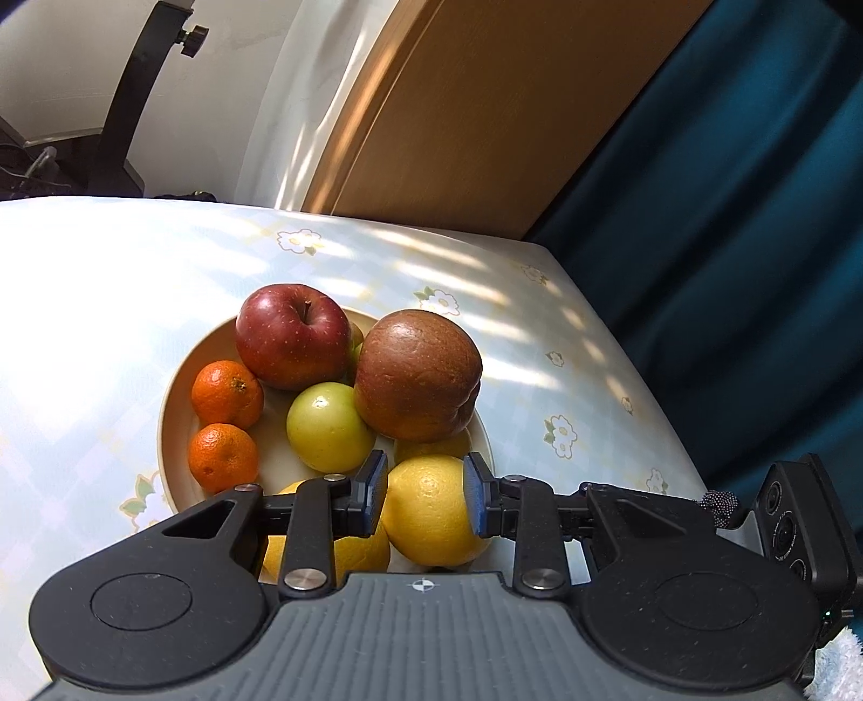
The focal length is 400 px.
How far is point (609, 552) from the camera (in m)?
0.070
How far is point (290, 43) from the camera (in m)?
0.585
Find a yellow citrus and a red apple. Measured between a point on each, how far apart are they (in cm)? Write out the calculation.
Yellow citrus: at (432, 513), depth ≈ 16.5 cm
Red apple: at (292, 337), depth ≈ 19.5 cm
Difference across the image ≈ 10.4 cm
Depth difference = 19.5 - 16.5 = 3.0 cm
Distance = √(difference across the image² + depth difference²) = √(10.4² + 3.0²) = 10.8 cm
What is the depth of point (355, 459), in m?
0.198
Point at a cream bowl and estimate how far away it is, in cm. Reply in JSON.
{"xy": [173, 410], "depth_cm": 17.3}
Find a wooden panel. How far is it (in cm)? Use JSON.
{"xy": [486, 108], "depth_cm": 36.4}
